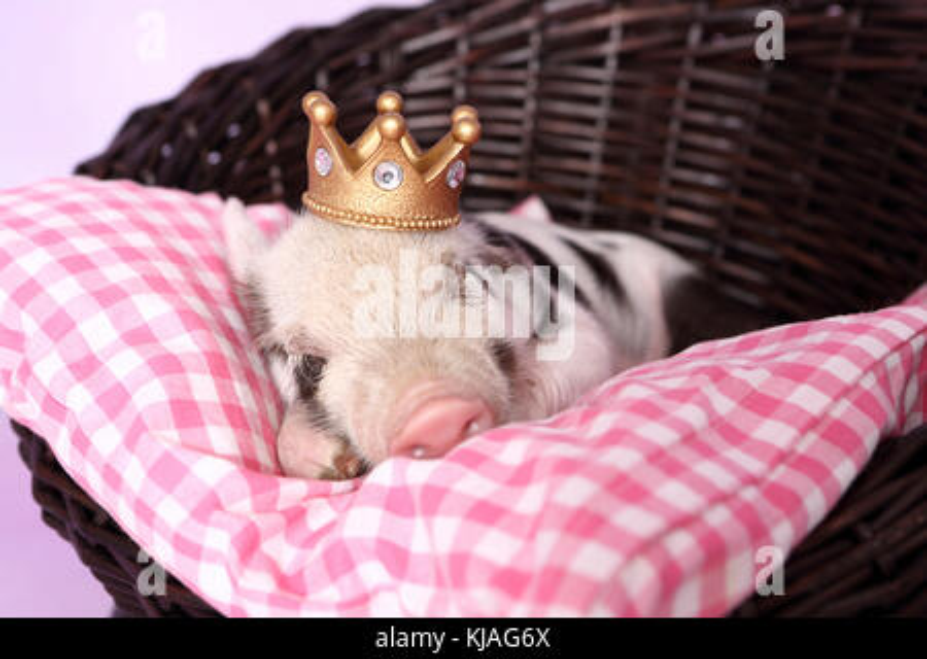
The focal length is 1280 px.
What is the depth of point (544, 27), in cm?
66.9
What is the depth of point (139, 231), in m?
0.518
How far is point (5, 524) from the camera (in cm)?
56.8
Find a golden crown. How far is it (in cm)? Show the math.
Position in the image: (386, 169)
Edge pixels: (307, 159), (464, 176)
Apparent span = √((464 − 307)² + (176 − 159)²) = 158 px
Actual span ≈ 5.8 cm
Distance = focal length × actual span ÷ apparent span = 1280 × 5.8 ÷ 158 = 47.0 cm
